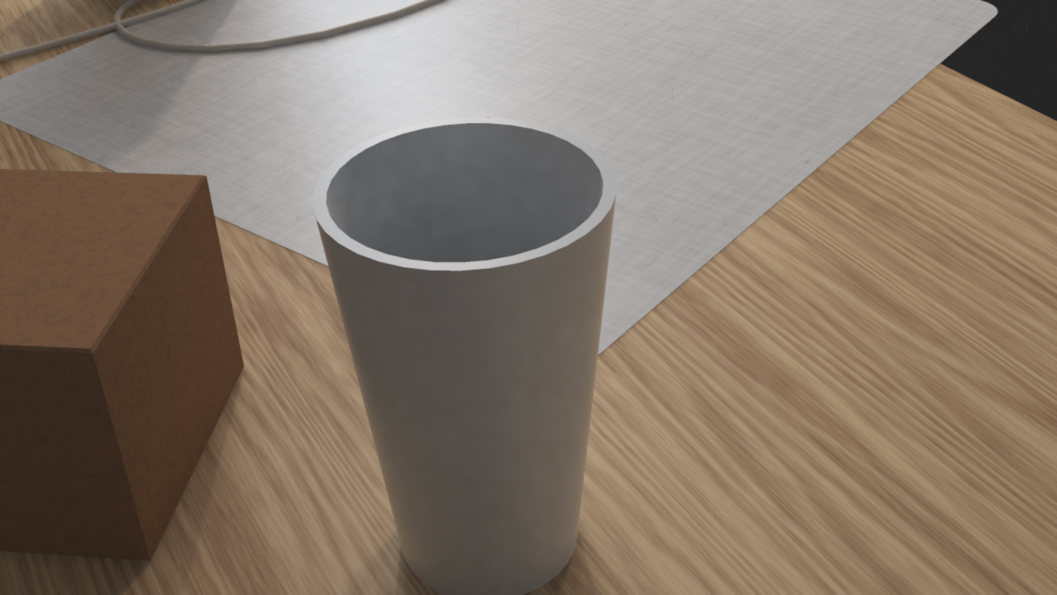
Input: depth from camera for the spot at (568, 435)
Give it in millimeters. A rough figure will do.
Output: The camera is 314 mm from the spot at (568, 435).
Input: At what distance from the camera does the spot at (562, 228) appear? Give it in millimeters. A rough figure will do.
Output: 325 mm, roughly.
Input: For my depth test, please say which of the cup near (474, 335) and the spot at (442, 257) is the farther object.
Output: The spot at (442, 257) is farther.
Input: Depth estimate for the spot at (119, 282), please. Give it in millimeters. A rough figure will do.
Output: Maybe 337 mm.
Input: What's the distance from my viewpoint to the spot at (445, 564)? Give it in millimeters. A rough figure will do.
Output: It's about 333 mm away.
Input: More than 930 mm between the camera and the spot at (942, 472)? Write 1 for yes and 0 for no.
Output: 0
